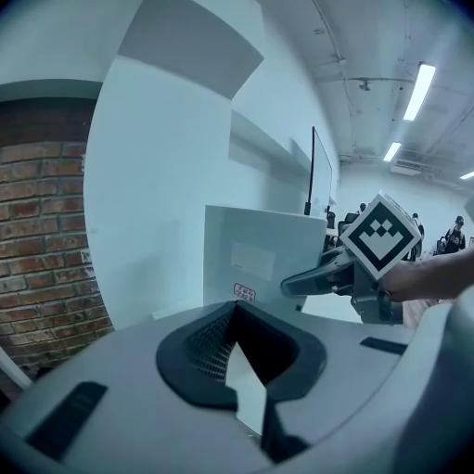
The true length of the sticker near (251, 260), not its pixel size, is 77 mm.
The sticker near (251, 260) is at a depth of 234 mm.
